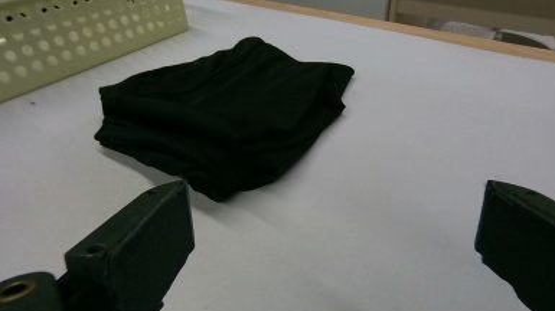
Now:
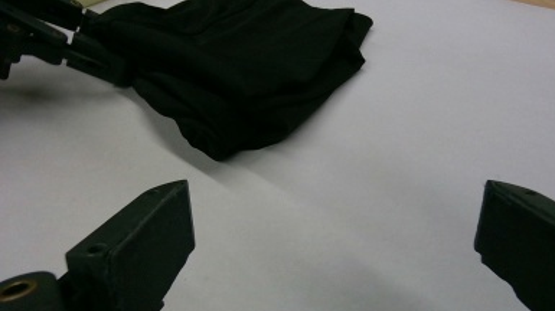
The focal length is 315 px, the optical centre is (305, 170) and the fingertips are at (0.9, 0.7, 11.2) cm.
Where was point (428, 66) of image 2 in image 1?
[405, 110]
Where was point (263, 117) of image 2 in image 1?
[257, 161]
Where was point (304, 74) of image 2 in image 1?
[292, 121]
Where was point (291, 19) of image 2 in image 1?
[278, 73]
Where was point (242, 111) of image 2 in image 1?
[239, 156]
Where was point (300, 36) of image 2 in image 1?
[288, 87]
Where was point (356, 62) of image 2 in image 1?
[337, 108]
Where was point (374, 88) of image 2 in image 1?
[355, 131]
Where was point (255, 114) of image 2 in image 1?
[250, 158]
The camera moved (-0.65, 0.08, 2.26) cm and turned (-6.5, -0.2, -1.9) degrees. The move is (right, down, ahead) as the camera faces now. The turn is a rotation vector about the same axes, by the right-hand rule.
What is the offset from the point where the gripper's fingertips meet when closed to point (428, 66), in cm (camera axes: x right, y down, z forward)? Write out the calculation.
In image 1: (405, 110)
Lens distortion: small, but the point shifts too little to triangulate reliably
Depth by eye ~ 24.2 cm
Right of the camera ~ 9.6 cm
Down from the camera ~ -8.1 cm
Offset = (right, down, depth) - fingertips = (9.6, -8.1, 24.2) - (0.9, 0.7, 11.2) = (8.7, -8.8, 13.0) cm
Is that point where the fingertips would close? no
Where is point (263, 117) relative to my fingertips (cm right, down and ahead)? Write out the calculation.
In image 1: (257, 161)
Lens distortion: small
Without the rotation = (257, 161) rotated by (6.5, 0.2, 1.9) degrees = (259, 123)
Parallax in y = 123 - 117 = 6 px, too small to triangulate
Depth by eye ~ 19.4 cm
Right of the camera = (x - centre x) * depth / focal length = (263 - 305) * 19.4 / 315 = -2.6 cm
Down from the camera = (y - centre y) * depth / focal length = (117 - 170) * 19.4 / 315 = -3.3 cm
Offset = (right, down, depth) - fingertips = (-2.6, -3.3, 19.4) - (0.9, 0.7, 11.2) = (-3.5, -4.0, 8.2) cm
Is that point where the fingertips would close? no
